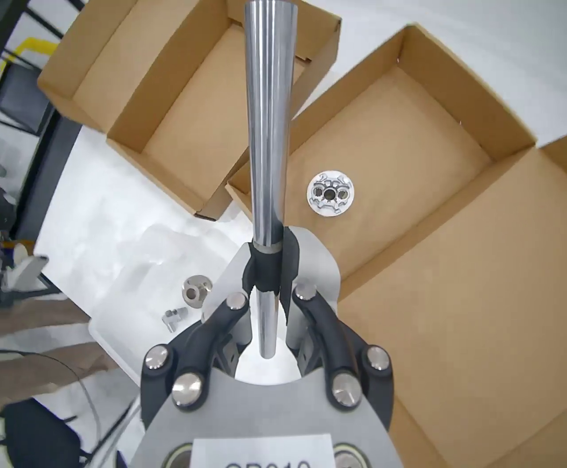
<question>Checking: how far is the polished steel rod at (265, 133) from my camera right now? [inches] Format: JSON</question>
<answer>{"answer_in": 3.4}</answer>
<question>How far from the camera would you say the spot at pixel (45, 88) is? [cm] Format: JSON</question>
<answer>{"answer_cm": 35.4}</answer>
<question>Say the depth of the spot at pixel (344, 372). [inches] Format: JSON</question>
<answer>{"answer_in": 2.4}</answer>
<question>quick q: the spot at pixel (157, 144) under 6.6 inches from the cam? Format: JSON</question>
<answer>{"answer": false}</answer>
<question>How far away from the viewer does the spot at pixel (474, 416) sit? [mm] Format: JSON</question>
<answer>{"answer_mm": 213}</answer>
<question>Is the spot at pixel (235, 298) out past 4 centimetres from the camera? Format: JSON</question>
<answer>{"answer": true}</answer>
